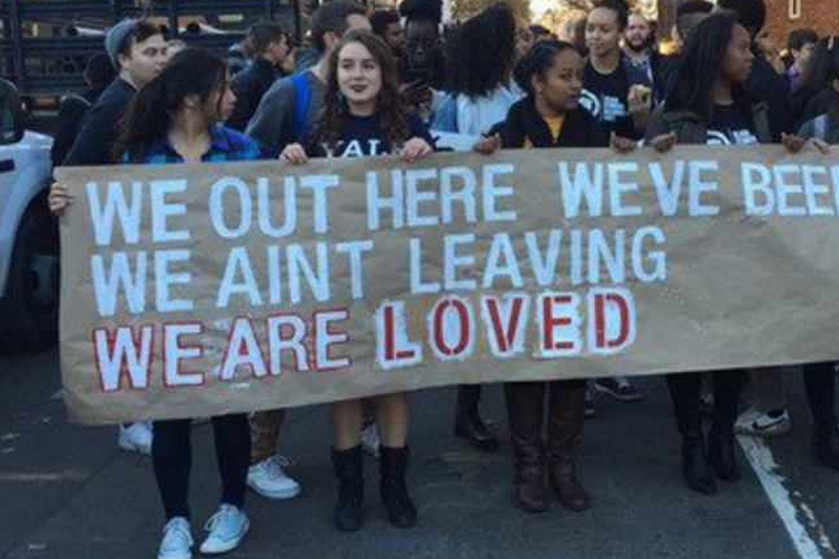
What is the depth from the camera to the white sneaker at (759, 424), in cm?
555.5
